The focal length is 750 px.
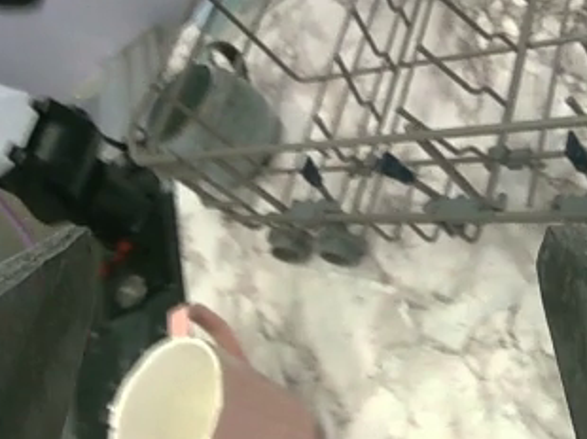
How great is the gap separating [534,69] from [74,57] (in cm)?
60.7

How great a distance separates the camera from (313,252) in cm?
56.8

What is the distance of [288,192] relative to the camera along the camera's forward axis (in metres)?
0.612

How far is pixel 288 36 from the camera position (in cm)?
72.2

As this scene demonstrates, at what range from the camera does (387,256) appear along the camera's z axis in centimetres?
52.3

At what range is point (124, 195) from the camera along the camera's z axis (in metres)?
0.685

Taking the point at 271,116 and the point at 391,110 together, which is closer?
the point at 391,110

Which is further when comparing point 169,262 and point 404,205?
point 169,262

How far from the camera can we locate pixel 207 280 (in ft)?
2.057

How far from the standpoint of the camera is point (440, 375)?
17.94 inches

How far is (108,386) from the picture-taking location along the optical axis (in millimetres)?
636

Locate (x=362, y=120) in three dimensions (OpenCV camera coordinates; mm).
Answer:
(56, -81, 601)

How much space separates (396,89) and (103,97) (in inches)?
17.07

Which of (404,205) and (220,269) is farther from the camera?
(220,269)

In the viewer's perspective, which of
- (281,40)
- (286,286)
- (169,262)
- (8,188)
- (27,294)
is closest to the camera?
(27,294)

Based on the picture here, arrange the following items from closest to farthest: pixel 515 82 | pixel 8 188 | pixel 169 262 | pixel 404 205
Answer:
1. pixel 515 82
2. pixel 404 205
3. pixel 8 188
4. pixel 169 262

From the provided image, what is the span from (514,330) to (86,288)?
1.121 feet

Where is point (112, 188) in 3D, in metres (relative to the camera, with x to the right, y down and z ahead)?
(-0.160, -0.029, 0.678)

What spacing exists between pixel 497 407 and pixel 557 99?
8.25 inches

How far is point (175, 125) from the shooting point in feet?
1.889

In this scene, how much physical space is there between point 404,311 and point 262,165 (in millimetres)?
206

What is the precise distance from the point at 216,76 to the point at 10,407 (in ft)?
1.670

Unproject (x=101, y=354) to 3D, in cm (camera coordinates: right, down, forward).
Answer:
(-16.3, 11.4, 66.3)
